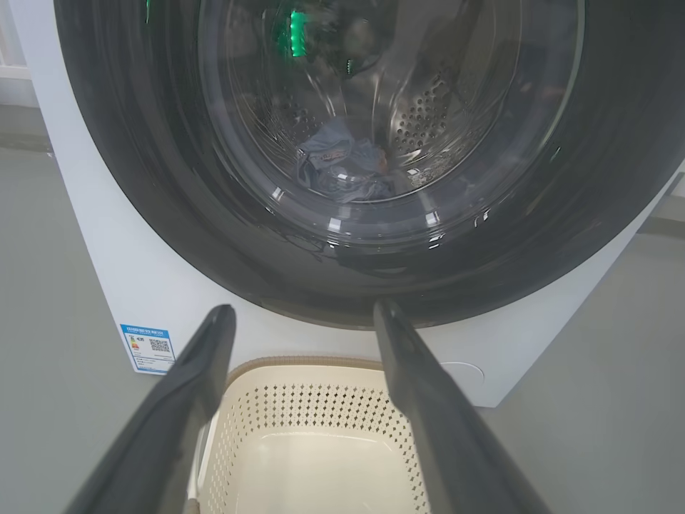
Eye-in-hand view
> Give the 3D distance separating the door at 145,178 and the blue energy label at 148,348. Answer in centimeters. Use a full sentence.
The actual distance between the door at 145,178 and the blue energy label at 148,348 is close to 27.7 centimeters.
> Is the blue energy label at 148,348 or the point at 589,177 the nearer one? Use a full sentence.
Checking the blue energy label at 148,348 against the point at 589,177, the one with less depth is the point at 589,177.
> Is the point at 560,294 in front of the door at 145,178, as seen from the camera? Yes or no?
No.
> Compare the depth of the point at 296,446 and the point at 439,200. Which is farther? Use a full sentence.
Of the point at 296,446 and the point at 439,200, the one farther from the camera is the point at 296,446.
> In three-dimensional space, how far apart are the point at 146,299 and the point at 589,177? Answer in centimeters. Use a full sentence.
The distance from the point at 146,299 to the point at 589,177 is 45.9 centimeters.
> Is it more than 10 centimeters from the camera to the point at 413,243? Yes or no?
Yes.
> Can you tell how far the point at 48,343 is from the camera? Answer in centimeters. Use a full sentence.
Seen from the camera, the point at 48,343 lies at a depth of 52.7 centimeters.
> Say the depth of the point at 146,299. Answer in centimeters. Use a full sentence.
The camera sees the point at 146,299 at a depth of 39.6 centimeters.
